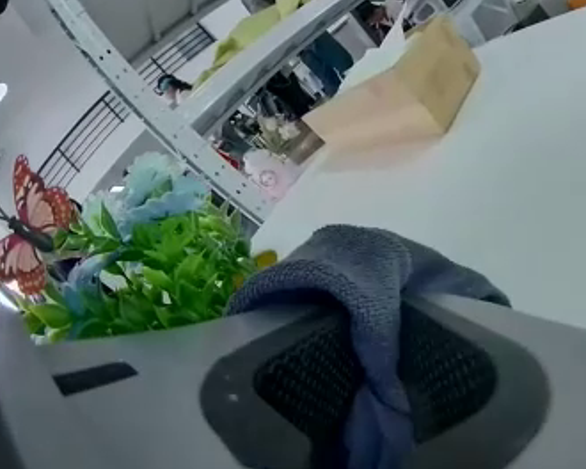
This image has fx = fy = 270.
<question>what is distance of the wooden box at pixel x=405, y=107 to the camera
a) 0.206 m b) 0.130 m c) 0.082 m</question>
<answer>a) 0.206 m</answer>
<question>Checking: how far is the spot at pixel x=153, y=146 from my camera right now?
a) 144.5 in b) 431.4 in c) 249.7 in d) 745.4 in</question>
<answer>c) 249.7 in</answer>
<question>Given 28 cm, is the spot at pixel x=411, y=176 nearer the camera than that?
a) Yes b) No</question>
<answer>a) Yes</answer>
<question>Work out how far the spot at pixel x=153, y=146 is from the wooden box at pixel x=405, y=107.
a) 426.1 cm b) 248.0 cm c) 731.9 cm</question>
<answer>c) 731.9 cm</answer>
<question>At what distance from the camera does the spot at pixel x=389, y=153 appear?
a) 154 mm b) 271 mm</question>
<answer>b) 271 mm</answer>
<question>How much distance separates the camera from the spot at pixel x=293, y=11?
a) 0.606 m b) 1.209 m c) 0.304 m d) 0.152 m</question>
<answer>a) 0.606 m</answer>
